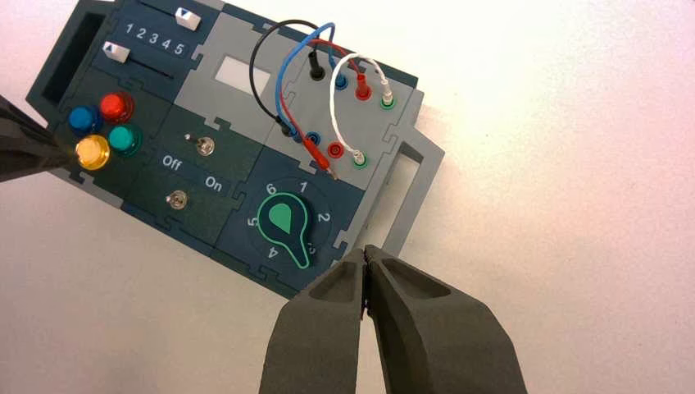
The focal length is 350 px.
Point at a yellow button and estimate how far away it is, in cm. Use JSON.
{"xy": [93, 149], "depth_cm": 32.3}
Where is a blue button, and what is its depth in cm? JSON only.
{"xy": [85, 121], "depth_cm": 32.5}
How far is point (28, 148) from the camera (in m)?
0.257
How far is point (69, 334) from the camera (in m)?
0.401
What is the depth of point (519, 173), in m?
0.360
